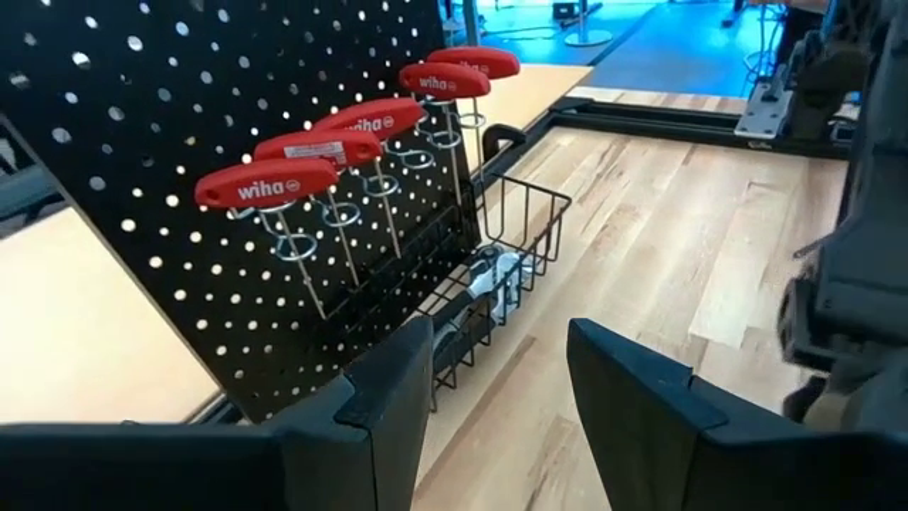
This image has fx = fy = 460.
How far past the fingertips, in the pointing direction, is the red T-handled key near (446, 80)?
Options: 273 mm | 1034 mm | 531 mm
273 mm

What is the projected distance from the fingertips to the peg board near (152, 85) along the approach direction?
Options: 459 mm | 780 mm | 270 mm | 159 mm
159 mm

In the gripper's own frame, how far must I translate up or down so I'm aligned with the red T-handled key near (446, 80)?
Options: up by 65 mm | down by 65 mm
up by 65 mm

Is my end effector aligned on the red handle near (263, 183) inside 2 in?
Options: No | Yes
No

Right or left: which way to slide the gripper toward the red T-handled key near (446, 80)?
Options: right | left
left

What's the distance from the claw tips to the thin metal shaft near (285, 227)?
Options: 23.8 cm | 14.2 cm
23.8 cm

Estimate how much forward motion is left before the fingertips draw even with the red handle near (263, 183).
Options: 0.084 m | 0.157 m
0.157 m

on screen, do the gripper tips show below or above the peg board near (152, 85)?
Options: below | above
below

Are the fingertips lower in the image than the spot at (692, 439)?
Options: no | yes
no

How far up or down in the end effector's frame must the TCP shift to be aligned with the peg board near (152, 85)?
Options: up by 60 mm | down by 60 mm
up by 60 mm

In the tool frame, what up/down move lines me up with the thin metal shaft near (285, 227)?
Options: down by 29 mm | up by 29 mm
down by 29 mm

